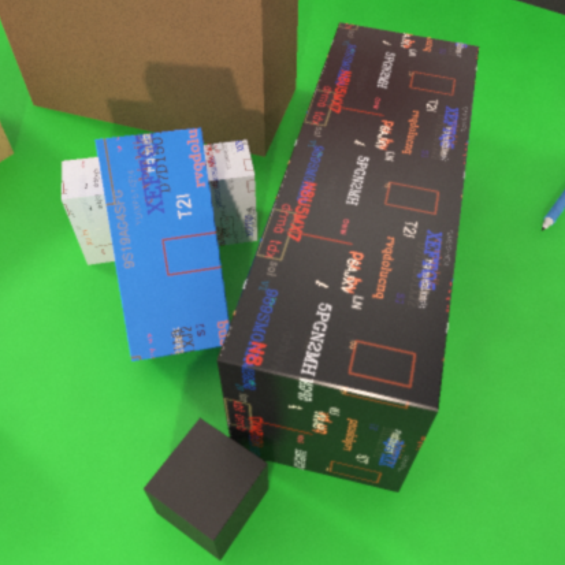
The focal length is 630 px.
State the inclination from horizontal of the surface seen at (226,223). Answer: 90°.
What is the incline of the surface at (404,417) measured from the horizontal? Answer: 90°.
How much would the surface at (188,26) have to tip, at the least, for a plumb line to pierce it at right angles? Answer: 90°.
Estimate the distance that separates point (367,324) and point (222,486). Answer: 10.3 centimeters.
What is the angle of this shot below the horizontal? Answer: 56°.
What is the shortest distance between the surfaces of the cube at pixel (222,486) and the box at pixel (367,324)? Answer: 0.5 centimeters.
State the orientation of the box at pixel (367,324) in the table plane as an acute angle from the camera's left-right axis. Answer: 75°.
